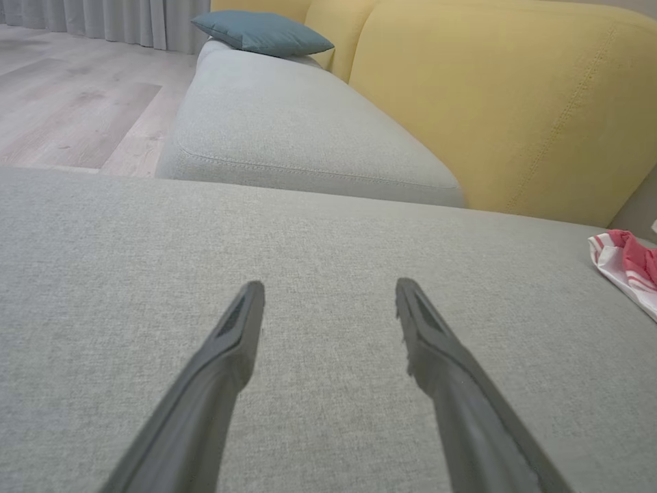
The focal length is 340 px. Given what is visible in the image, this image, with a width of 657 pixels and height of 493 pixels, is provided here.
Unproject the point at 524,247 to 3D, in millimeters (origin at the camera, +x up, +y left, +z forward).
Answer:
(-1, -213, 362)

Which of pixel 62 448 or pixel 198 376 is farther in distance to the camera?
pixel 62 448

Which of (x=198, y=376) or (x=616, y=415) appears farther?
(x=616, y=415)

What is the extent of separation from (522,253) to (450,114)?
1.798 ft

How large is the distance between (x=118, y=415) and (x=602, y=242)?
440mm

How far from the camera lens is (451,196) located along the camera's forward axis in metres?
0.646

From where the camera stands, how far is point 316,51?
156.1 centimetres

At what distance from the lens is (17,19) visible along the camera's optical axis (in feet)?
8.698

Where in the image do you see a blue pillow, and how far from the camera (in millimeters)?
[263, 33], 1410 millimeters

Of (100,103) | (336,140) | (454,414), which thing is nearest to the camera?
(454,414)

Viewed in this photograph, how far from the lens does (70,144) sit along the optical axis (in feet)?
3.760

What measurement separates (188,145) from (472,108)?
575 mm

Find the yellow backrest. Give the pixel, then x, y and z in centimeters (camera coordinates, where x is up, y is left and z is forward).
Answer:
[506,103], at (26.8, -33.5, 63.2)

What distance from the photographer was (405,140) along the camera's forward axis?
0.730 metres

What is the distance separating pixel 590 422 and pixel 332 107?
745mm

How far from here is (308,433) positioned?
15.1 cm

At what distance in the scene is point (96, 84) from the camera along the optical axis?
176.1 cm

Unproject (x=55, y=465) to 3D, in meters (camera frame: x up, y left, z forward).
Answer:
(-0.085, 0.106, 0.120)

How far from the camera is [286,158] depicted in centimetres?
54.1
